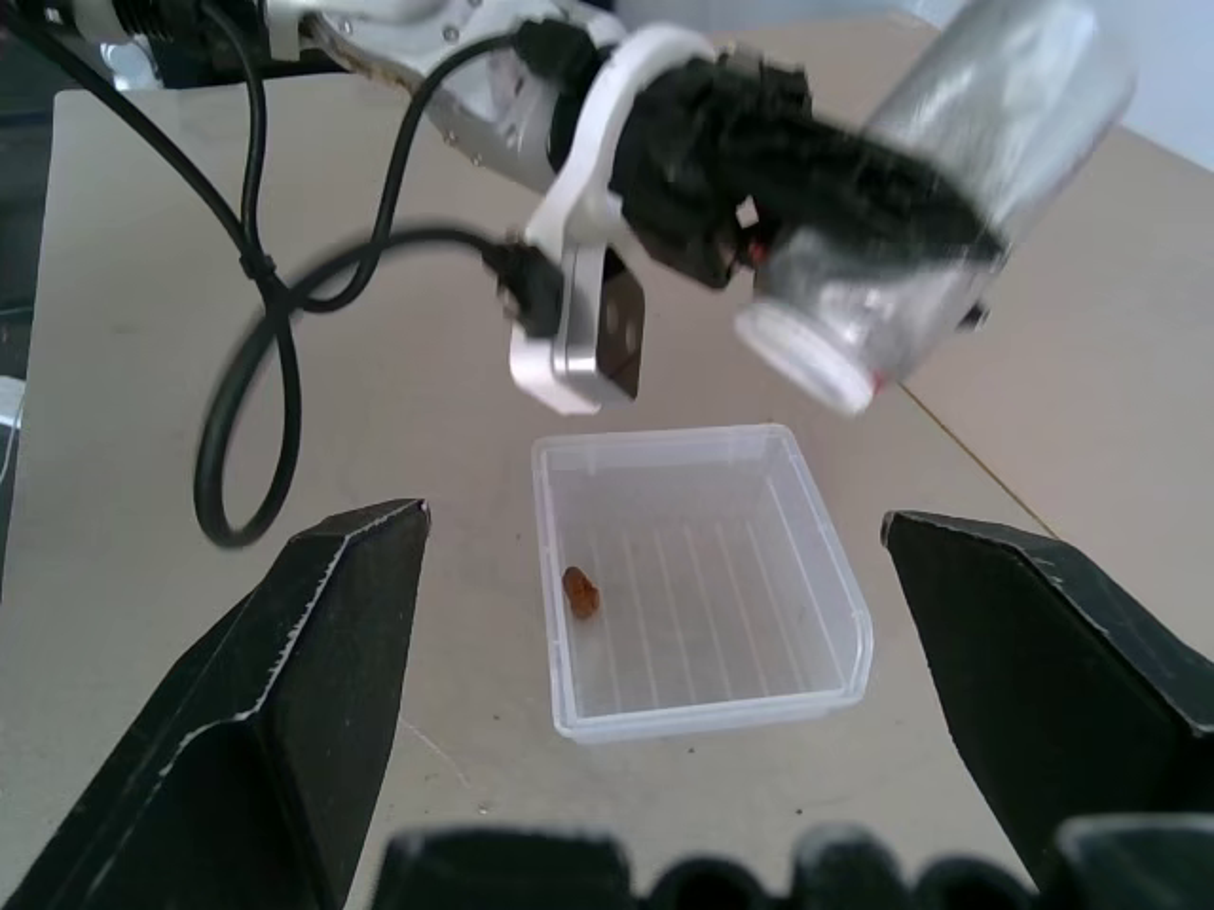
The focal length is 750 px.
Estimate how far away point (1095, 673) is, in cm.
6.5
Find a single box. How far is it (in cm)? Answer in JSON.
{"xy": [700, 579], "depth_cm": 29.0}
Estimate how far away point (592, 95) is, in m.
0.20
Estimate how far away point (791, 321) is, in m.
0.20
